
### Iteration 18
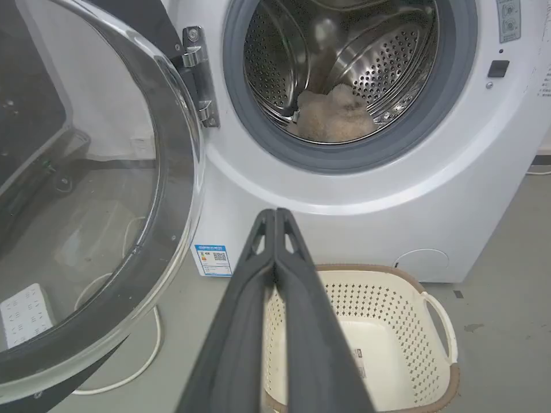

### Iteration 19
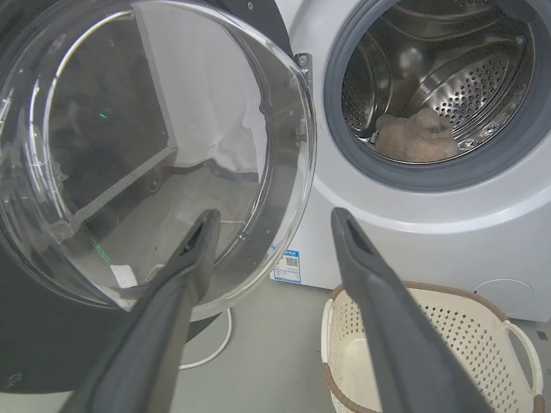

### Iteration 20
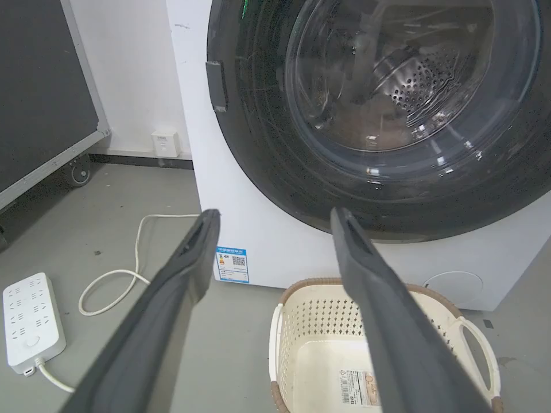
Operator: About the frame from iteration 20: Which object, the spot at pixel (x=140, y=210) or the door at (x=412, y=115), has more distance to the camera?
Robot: It would be the spot at pixel (x=140, y=210).
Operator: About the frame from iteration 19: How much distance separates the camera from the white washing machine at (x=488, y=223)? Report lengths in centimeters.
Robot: Somewhere near 47.2cm.
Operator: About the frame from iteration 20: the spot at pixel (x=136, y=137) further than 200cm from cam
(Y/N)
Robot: N
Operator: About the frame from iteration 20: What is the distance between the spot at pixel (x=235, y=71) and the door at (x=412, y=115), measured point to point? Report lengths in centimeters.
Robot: They're about 26.1cm apart.
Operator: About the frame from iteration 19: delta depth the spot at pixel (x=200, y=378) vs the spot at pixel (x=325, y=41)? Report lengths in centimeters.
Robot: 16.6cm.
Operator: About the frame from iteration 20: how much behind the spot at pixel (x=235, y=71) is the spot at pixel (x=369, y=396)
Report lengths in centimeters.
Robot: The spot at pixel (x=369, y=396) is 12.9cm farther back.
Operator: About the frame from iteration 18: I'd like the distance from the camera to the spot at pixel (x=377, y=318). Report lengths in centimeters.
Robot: Its depth is about 57.9cm.
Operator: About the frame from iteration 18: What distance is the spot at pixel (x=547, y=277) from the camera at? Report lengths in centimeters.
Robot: About 64.0cm.
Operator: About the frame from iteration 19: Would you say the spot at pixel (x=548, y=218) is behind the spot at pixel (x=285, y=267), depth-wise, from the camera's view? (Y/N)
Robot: N
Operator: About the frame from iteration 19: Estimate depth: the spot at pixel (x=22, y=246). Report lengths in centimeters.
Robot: Maybe 19.1cm.
